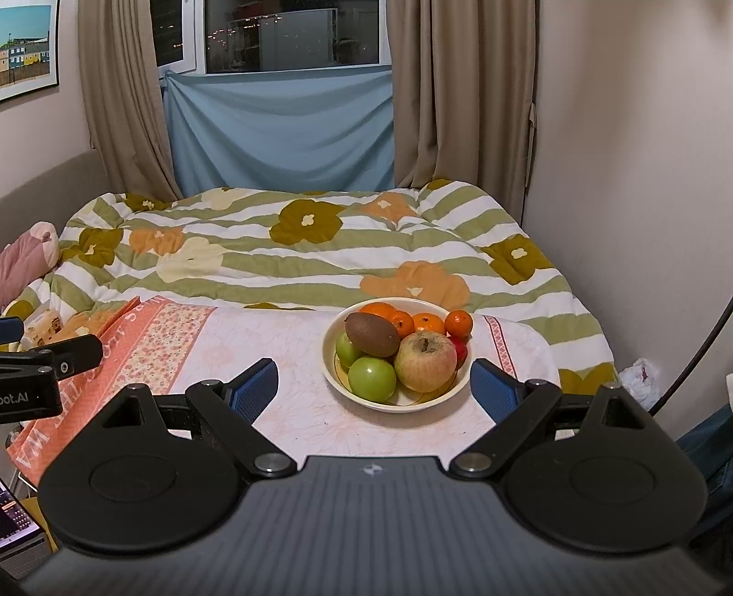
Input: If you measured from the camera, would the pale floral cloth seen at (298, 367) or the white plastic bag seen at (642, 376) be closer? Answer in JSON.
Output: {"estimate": "pale floral cloth"}
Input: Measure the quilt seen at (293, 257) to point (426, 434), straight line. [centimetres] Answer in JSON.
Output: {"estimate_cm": 74.5}
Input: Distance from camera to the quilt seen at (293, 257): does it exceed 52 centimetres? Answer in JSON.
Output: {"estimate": true}
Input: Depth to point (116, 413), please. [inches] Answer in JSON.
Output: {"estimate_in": 2.6}
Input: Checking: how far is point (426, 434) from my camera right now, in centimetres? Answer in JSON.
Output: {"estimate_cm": 35.4}
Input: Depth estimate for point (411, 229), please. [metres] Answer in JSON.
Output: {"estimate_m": 1.079}
